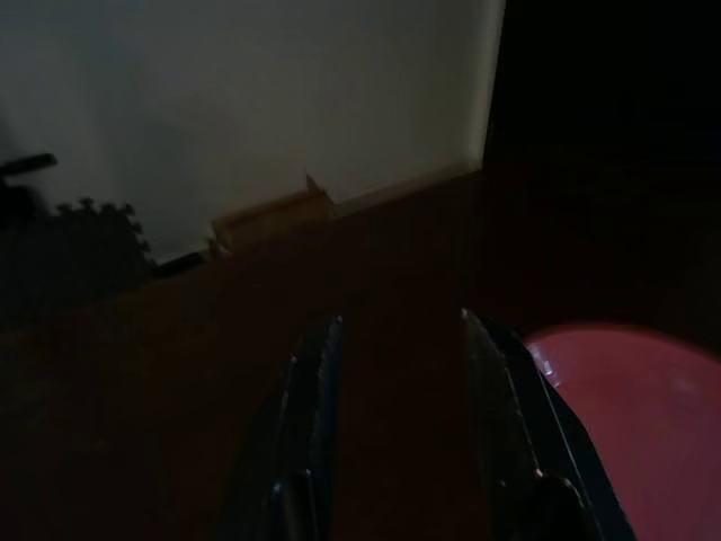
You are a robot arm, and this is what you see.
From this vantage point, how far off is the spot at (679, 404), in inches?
13.1
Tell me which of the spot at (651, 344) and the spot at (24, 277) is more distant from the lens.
spot at (24, 277)
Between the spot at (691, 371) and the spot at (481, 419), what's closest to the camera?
spot at (481, 419)
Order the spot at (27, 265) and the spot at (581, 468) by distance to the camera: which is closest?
spot at (581, 468)
